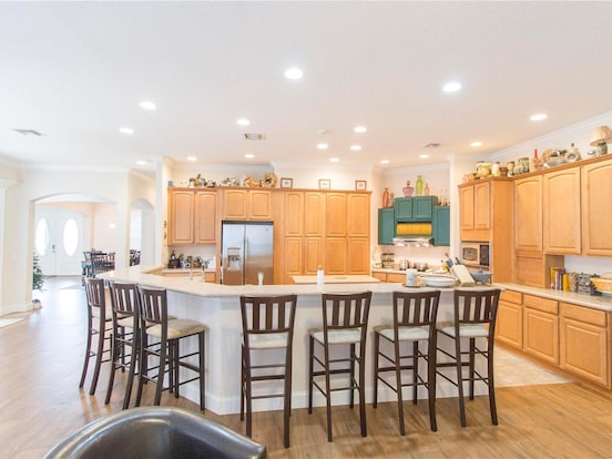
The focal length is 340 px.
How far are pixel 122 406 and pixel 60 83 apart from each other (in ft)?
9.98

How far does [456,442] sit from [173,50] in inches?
146

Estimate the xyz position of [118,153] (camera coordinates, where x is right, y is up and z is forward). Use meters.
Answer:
(-3.28, 1.33, 6.07)

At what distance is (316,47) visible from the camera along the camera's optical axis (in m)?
2.57

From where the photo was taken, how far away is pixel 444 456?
2.40 meters

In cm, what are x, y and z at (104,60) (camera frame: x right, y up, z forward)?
(-164, 138, 283)

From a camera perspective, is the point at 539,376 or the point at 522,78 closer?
the point at 522,78

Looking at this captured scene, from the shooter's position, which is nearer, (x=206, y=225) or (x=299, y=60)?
(x=299, y=60)

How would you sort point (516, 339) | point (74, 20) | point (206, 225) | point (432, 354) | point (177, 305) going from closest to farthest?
point (74, 20) → point (432, 354) → point (177, 305) → point (516, 339) → point (206, 225)

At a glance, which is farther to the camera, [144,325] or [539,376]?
[539,376]

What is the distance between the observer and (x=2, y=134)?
198 inches

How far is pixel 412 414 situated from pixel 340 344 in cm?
94

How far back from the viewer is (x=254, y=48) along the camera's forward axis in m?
2.61

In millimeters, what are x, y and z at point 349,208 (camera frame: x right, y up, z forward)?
(863, 399, 6627)

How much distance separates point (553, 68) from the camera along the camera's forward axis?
2814mm

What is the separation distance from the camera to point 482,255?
208 inches

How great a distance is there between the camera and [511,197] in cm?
506

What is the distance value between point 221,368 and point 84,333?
3.76 metres

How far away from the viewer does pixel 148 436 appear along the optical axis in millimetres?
1384

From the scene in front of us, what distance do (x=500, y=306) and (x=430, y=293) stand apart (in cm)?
270

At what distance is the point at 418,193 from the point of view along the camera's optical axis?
6.75m

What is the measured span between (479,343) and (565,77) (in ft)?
8.71

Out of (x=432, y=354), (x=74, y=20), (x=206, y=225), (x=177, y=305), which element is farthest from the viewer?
(x=206, y=225)
